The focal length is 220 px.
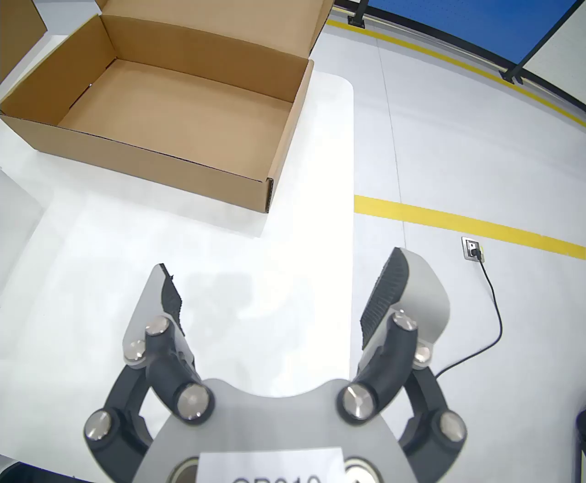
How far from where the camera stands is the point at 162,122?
0.943 ft

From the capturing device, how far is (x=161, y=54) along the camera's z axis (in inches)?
12.36

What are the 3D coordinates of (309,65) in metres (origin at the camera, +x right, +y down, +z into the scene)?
(0.029, -0.230, 0.273)

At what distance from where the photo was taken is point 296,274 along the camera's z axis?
24.7 cm

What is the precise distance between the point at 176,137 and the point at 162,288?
0.26 meters

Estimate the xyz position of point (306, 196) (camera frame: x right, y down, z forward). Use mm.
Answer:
(24, -56, 283)

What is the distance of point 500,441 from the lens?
0.70 metres

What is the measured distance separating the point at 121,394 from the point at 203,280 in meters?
0.17

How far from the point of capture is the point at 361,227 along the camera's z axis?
881 mm

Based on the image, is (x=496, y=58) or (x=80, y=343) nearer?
(x=80, y=343)

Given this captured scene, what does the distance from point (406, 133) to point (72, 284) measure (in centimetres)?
135.1

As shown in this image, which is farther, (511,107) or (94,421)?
(511,107)

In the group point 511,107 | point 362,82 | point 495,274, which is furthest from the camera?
point 511,107

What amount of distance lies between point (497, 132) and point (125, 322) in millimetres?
1929

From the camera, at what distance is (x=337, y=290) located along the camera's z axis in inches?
9.72

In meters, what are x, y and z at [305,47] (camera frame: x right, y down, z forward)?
(0.025, -0.257, 0.275)

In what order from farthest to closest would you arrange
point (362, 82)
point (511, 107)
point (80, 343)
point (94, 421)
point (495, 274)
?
point (511, 107), point (362, 82), point (495, 274), point (80, 343), point (94, 421)

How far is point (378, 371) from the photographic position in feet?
0.21

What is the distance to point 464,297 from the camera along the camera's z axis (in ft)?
2.79

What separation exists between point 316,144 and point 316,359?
0.907 feet

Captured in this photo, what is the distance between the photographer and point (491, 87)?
1407 millimetres

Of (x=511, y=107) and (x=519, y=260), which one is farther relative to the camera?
(x=511, y=107)

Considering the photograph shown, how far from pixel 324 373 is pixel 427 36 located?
2272 mm
